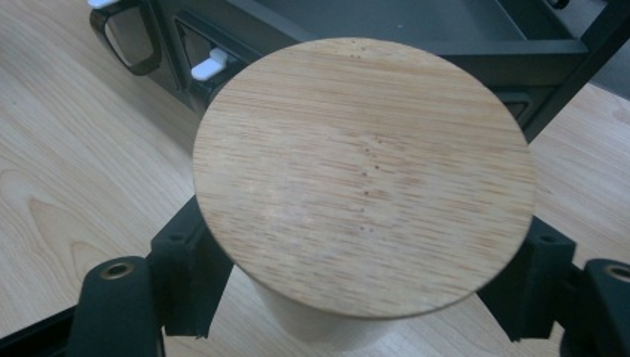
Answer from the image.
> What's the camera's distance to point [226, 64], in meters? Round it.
I'd say 0.17 m.
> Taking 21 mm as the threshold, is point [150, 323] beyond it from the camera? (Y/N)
Y.
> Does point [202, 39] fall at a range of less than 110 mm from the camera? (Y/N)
N.
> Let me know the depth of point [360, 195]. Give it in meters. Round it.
0.06 m from the camera.
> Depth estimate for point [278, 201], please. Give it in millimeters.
It's about 58 mm away.
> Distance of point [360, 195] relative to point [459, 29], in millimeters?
About 166 mm.
